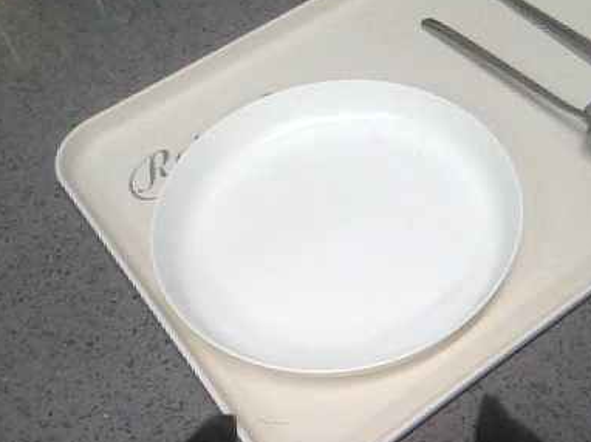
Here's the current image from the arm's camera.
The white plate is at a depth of 388 millimetres.
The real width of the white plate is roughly 182 millimetres.
